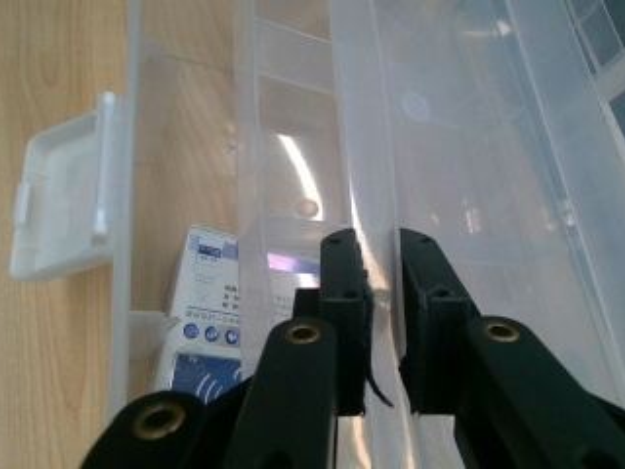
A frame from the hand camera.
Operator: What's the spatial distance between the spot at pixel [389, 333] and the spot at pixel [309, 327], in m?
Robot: Straight line: 0.026 m.
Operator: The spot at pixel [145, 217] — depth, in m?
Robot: Roughly 0.265 m.
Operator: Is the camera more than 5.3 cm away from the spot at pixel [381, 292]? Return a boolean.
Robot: true
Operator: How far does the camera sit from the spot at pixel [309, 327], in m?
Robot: That's 0.071 m.
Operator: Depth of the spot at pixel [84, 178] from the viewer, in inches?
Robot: The camera is 7.1 in from the spot at pixel [84, 178].
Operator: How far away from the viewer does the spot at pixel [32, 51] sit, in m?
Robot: Close to 0.271 m.
